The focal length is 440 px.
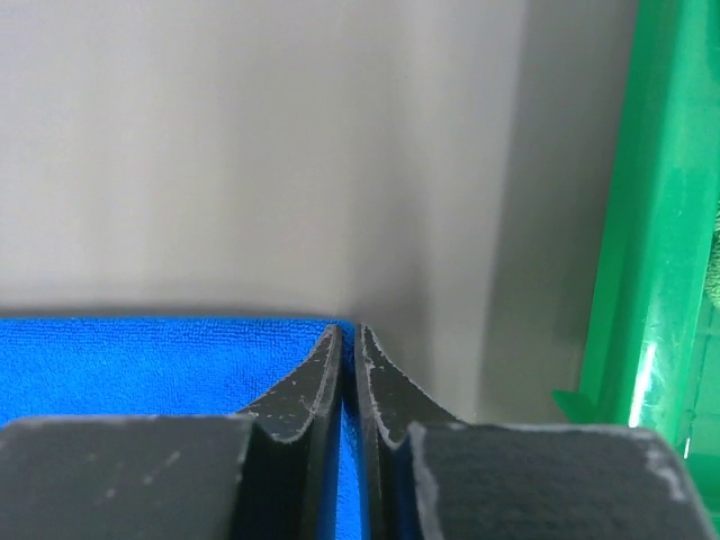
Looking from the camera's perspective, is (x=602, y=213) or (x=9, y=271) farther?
(x=9, y=271)

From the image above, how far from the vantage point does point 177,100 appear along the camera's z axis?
0.498 feet

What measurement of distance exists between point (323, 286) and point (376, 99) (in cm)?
6.4

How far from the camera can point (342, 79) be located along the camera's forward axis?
0.472ft

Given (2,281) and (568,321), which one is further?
(2,281)

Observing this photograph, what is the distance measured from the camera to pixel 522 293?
143mm

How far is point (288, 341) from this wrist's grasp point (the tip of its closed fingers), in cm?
2.1

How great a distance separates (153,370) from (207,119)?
0.090 m

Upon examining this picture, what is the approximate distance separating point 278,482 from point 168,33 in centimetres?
16.0

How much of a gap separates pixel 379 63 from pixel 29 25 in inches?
5.00

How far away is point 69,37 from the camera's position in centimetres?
15.5

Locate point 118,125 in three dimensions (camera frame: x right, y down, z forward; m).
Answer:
(-0.086, -0.053, 0.156)

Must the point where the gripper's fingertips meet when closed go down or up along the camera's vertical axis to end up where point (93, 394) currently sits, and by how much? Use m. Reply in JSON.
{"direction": "down", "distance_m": 0.023}

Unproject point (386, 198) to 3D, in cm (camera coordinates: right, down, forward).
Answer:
(0.9, -2.5, 14.6)

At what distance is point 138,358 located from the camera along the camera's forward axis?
15.4 cm

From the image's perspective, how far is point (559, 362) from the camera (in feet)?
0.470

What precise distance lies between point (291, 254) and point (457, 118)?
0.070 metres

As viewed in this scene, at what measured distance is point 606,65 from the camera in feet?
0.437

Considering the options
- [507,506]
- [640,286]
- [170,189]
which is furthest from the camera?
[170,189]

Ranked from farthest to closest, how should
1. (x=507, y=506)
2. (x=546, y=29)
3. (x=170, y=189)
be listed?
(x=170, y=189)
(x=546, y=29)
(x=507, y=506)

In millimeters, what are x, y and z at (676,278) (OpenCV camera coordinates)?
(59, 1, 81)

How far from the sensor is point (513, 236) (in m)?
0.142

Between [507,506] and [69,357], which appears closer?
[507,506]

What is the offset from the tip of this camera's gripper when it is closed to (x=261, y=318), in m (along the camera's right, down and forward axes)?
(-0.031, -0.004, 0.005)

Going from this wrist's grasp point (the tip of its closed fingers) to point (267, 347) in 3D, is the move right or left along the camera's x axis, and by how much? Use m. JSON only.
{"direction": "left", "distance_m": 0.028}

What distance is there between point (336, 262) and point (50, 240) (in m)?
0.109

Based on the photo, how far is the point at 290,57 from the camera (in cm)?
14.6
